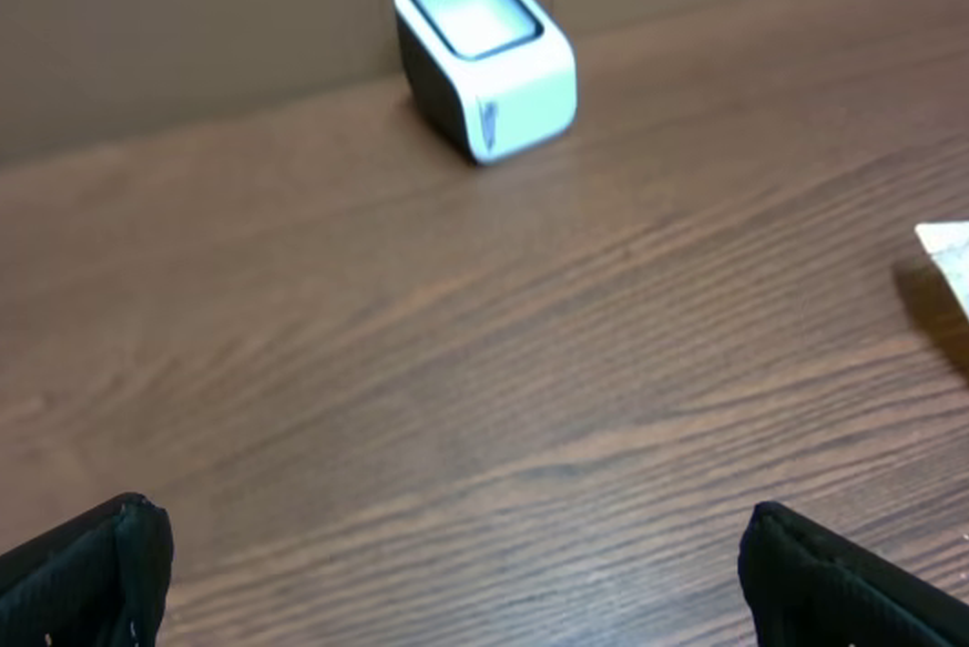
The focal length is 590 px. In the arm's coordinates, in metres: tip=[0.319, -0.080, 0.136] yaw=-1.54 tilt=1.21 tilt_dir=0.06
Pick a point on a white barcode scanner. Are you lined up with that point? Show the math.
White barcode scanner: at (489, 61)
Going straight down, the gripper lands: below the picture
Error right in the picture ≈ 0.019 m
Error up in the picture ≈ 0.339 m
Picture right, in the arm's axes = (cos(yaw), sin(yaw)) = (cos(-1.54), sin(-1.54)) = (0.031, -1.000)
Picture up, in the arm's axes = (-sin(yaw), cos(yaw)) = (1.000, 0.031)
Move = error right × picture right + error up × picture up = 0.019 × (0.031, -1.000) + 0.339 × (1.000, 0.031) = (0.340, -0.008) m
New position = tip + move = (0.319, -0.080) + (0.340, -0.008) = (0.659, -0.088) m
Length of the move = √(0.340² + (-0.008)²) = 0.340 m
Lined up (within 0.02 m)? 0.340 ≥ 0.02, so no
